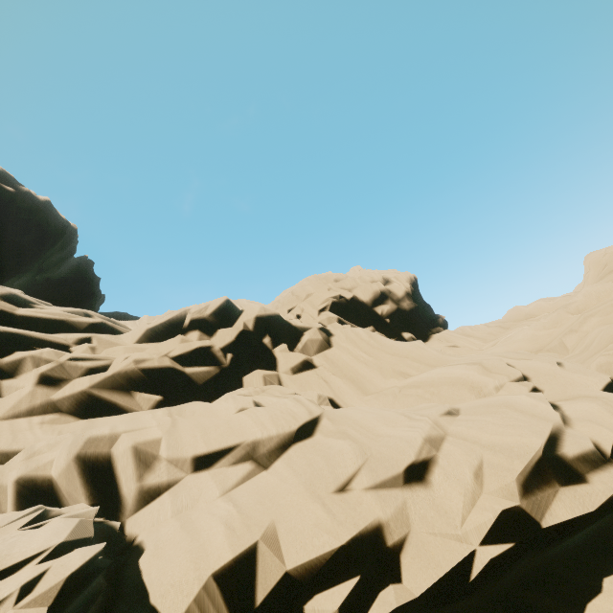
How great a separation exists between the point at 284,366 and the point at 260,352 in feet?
4.39

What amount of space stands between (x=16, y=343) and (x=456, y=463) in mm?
14239

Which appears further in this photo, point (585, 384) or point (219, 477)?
point (585, 384)

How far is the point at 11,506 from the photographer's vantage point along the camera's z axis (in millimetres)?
6543

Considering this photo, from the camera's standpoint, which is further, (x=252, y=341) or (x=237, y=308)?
(x=237, y=308)

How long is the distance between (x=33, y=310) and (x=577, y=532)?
62.8ft

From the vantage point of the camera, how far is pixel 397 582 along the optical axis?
5000 mm

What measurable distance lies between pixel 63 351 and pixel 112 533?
30.5ft

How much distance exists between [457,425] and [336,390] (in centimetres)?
544

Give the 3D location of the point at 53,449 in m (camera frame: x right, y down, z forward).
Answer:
(-6.06, 3.43, 7.33)

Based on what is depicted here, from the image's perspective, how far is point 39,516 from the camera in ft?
16.7

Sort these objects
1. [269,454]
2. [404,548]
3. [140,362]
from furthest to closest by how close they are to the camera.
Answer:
[140,362], [269,454], [404,548]

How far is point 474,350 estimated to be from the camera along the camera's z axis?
61.0 ft

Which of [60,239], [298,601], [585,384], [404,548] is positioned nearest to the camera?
[298,601]

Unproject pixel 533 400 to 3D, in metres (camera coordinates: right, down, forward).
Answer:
(5.33, 2.21, 7.18)

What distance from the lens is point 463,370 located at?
9.71 metres

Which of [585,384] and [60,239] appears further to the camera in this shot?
[60,239]

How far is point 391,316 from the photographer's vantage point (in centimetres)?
2131

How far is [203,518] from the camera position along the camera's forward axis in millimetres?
5496

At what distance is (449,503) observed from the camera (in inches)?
215

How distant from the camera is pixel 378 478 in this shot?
593cm

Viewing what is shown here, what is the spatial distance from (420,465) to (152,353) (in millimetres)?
10396

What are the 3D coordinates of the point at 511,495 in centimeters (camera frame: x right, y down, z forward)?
(355, 327, 530)
